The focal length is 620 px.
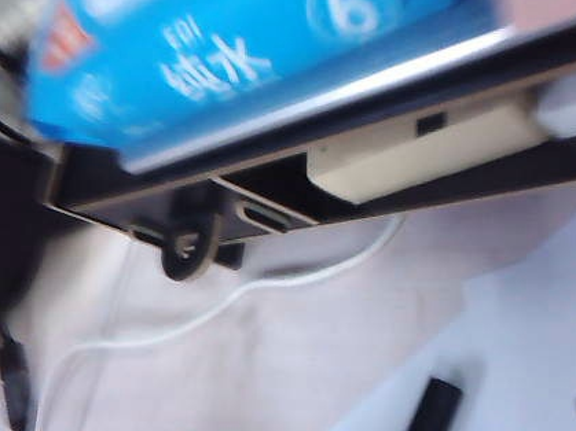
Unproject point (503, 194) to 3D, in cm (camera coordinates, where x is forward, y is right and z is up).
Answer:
(23.3, 8.2, 0.8)

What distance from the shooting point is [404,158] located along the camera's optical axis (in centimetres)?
23.8

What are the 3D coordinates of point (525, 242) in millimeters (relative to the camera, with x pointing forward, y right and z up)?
(265, 103, -12)

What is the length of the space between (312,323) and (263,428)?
2.46 inches

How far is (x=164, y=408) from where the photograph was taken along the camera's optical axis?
0.40 meters

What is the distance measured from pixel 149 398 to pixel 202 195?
19.4cm

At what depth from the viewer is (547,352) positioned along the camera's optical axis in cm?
24.1

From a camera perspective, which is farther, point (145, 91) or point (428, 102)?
point (145, 91)

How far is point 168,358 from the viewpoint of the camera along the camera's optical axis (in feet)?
1.37

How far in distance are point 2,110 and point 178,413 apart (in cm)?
29.3

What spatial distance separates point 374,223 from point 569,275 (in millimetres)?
111

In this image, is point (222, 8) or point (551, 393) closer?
point (222, 8)

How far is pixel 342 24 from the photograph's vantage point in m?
0.17

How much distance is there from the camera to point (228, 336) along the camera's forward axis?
38.2 centimetres

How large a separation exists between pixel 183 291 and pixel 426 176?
23.3cm

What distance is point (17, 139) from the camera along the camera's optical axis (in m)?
0.45

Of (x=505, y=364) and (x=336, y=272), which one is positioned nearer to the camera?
(x=505, y=364)

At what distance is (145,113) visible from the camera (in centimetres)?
22.6

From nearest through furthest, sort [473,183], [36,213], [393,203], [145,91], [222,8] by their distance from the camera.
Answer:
1. [222,8]
2. [145,91]
3. [473,183]
4. [393,203]
5. [36,213]

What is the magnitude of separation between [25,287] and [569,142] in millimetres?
547

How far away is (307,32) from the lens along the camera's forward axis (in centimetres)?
17.5

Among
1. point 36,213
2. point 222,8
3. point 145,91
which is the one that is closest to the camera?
point 222,8

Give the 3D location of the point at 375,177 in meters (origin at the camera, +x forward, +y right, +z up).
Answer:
(0.253, 0.036, 0.015)
